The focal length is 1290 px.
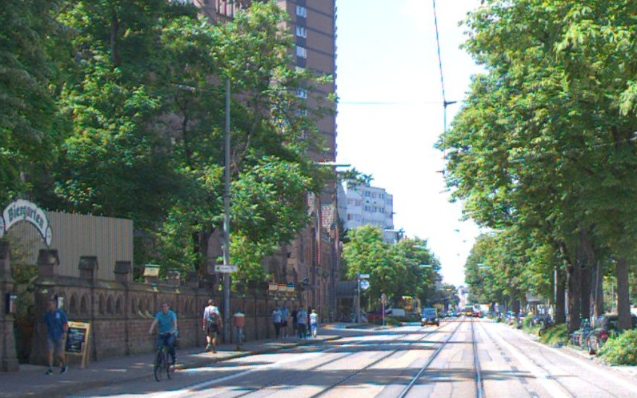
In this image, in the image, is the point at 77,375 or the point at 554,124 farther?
the point at 554,124

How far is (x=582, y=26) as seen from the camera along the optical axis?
21860 mm

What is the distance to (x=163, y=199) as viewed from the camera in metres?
52.2

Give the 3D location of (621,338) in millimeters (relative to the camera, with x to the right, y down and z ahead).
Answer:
(9133, 3992, 38249)

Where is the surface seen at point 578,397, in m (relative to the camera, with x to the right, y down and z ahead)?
(4.85, 3.54, 23.77)

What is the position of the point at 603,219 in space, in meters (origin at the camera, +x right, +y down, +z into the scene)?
(9.09, 0.56, 40.69)

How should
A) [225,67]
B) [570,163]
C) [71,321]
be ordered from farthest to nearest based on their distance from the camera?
[225,67], [570,163], [71,321]

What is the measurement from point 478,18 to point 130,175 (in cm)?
2904

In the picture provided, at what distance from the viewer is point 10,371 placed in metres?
31.2

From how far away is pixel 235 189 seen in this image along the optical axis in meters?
63.7

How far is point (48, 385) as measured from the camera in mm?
28214

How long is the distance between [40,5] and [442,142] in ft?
95.9

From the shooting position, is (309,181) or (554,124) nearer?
(554,124)

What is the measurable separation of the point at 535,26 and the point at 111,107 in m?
28.6

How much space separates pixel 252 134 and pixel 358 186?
580 cm

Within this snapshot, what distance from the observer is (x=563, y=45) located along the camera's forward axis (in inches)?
870

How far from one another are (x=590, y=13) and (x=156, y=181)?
103 feet

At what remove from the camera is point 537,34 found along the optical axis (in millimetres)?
23448

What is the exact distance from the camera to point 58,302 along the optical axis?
106 ft

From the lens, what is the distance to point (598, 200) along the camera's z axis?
40141mm

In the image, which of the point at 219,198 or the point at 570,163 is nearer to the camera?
the point at 570,163

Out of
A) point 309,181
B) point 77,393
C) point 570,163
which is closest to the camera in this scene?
point 77,393

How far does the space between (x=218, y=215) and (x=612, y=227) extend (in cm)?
2583
